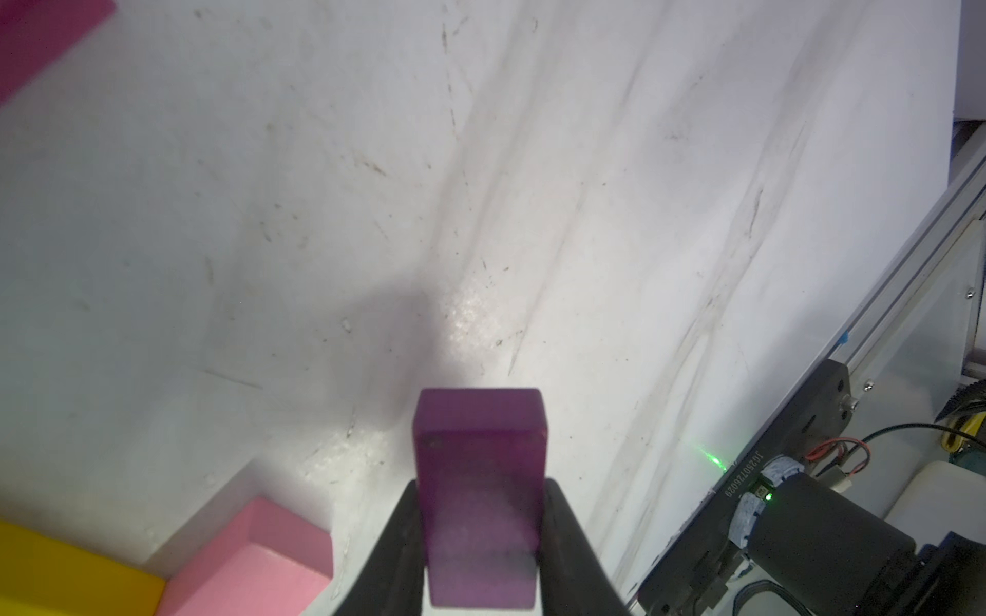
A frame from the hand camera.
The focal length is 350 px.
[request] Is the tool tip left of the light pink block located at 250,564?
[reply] nope
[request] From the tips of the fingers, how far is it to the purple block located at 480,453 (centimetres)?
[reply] 2.9 cm
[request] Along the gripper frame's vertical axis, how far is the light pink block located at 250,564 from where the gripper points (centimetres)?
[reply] down by 0.7 cm
